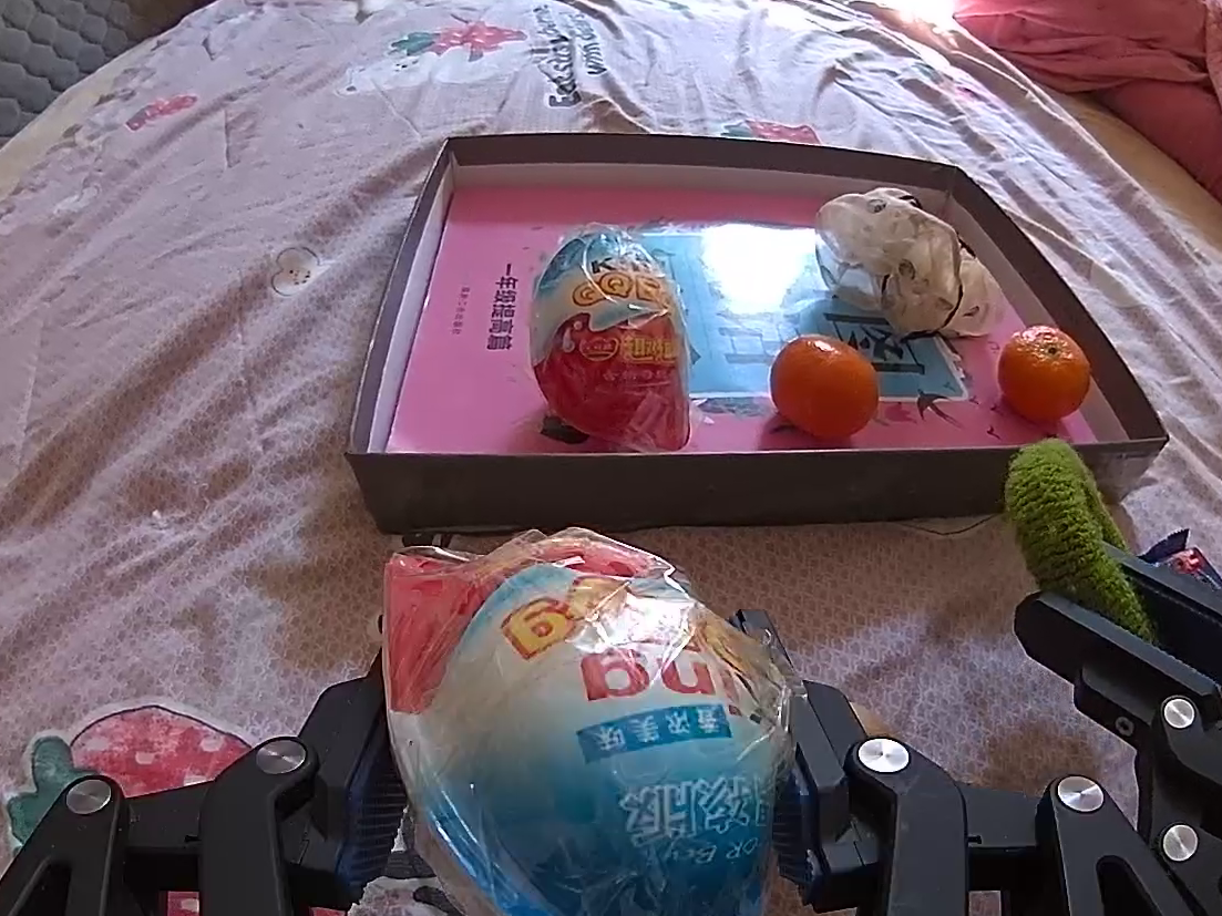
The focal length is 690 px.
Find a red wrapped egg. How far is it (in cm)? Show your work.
Location: (612, 353)
Endpoints: (530, 343), (686, 340)
Size in pixels = sqrt((686 - 530)**2 + (343 - 340)**2) = 156 px
True size ~ 4.9 cm
Depth = focal length * true size / size in pixels = 690 * 4.9 / 156 = 21.7 cm
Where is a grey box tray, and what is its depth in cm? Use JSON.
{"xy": [711, 492], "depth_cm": 20.1}
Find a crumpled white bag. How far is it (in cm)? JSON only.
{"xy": [905, 254], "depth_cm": 23.7}
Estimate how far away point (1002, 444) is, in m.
0.23
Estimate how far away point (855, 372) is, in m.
0.22
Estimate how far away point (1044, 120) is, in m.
0.48
